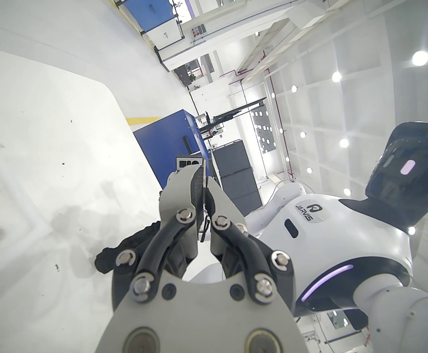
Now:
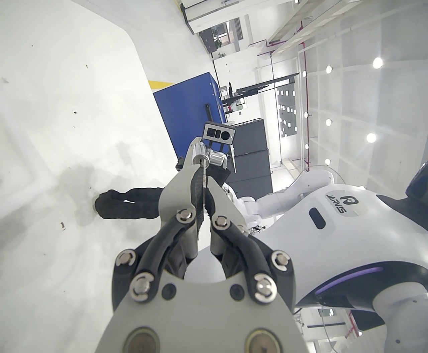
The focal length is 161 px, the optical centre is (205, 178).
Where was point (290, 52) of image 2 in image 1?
[258, 78]
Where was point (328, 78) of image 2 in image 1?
[294, 96]
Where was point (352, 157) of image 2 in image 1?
[331, 163]
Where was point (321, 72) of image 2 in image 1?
[288, 92]
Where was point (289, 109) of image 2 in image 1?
[265, 128]
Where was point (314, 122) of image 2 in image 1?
[290, 136]
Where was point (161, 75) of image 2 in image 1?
[141, 111]
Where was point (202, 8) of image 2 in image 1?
[174, 49]
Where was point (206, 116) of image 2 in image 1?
[184, 147]
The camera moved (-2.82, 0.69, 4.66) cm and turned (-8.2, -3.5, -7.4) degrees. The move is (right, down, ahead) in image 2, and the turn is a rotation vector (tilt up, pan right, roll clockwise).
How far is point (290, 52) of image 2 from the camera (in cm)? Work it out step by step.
Match in image 1: (258, 78)
Lens distortion: too large to triangulate
Depth by eye: about 589.2 cm
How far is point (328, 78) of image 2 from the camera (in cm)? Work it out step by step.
Match in image 1: (294, 96)
Lens distortion: too large to triangulate
Depth by eye: about 461.4 cm
